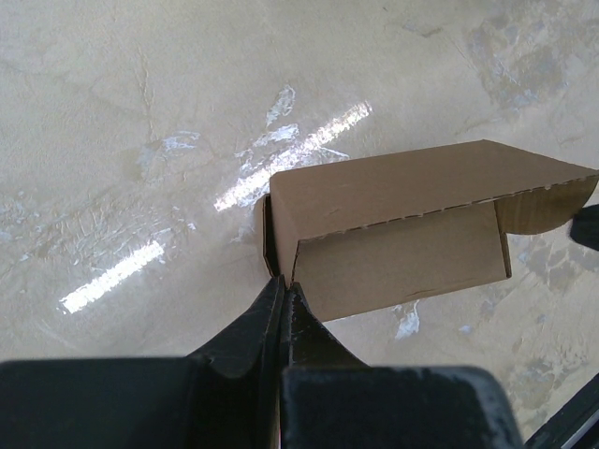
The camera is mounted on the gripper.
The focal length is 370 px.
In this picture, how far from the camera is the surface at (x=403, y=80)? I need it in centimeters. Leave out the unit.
27.5

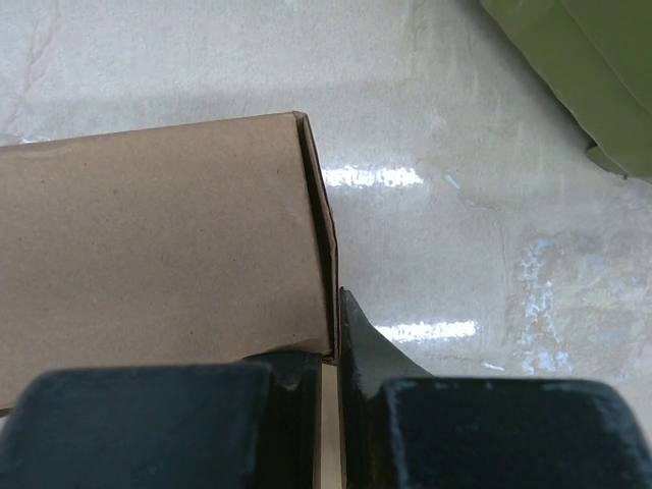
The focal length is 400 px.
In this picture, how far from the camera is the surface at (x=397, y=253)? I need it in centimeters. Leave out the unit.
20.0

